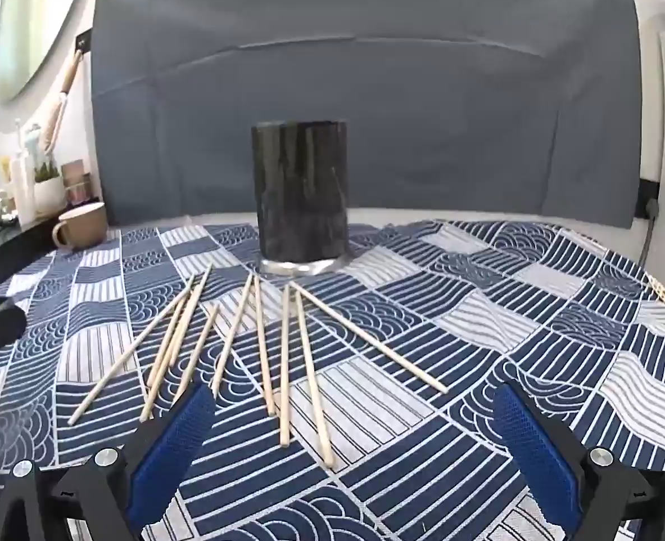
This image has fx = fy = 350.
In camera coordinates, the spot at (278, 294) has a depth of 13 inches.
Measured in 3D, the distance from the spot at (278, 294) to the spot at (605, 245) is 26 inches.
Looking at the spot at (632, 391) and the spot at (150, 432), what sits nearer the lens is the spot at (150, 432).
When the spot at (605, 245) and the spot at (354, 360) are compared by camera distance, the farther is the spot at (605, 245).
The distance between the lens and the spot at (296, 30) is 20 inches.
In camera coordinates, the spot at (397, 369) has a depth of 9 inches.
